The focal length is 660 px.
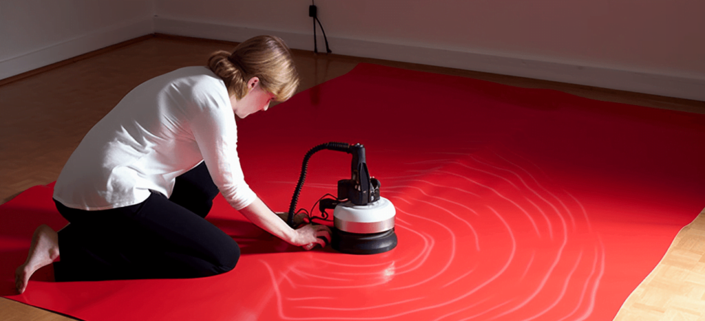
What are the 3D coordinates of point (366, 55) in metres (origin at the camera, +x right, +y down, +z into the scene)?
(0.11, -0.79, 5.00)

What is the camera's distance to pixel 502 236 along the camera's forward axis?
7.69 feet

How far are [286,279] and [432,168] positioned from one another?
1107 millimetres

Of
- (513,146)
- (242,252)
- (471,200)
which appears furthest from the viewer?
(513,146)

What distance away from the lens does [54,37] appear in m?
4.84

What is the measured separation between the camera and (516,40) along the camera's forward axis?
4492 mm

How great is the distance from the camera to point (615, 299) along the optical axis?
1947 mm

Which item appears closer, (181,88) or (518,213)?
(181,88)

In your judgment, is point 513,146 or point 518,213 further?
point 513,146

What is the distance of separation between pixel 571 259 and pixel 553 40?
99.9 inches

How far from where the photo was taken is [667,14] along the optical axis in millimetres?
3986

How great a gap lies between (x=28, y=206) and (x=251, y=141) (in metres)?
1.08

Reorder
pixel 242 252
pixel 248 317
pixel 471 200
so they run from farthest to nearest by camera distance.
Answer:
pixel 471 200 → pixel 242 252 → pixel 248 317

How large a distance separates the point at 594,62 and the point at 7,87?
377 centimetres

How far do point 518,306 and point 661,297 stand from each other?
0.44 meters

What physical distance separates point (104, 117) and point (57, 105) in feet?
6.88

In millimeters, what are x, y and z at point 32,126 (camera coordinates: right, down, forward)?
(-1684, -178, 3496)

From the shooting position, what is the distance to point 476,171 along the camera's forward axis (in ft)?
9.59

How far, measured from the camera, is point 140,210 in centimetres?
195

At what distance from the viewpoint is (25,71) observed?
4555 mm

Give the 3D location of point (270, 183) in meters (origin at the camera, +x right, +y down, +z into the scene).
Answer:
(-0.35, 0.10, 2.80)

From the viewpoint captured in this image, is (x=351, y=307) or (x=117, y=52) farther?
(x=117, y=52)

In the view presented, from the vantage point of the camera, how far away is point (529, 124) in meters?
3.50
